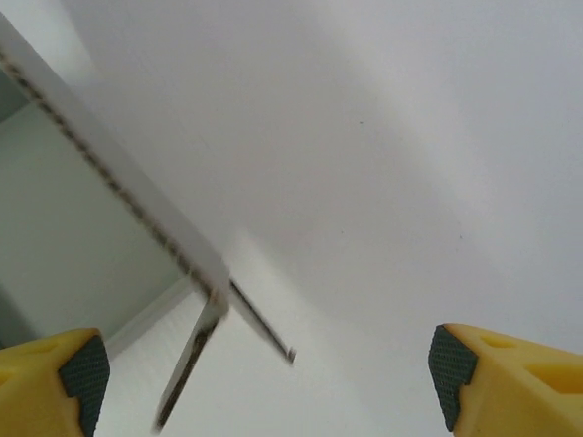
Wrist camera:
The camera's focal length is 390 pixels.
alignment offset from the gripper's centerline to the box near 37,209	13.1 centimeters to the left, 2.8 centimeters down
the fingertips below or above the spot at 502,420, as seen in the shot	above
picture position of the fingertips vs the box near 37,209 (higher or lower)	lower
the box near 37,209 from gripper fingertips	18.2 centimeters
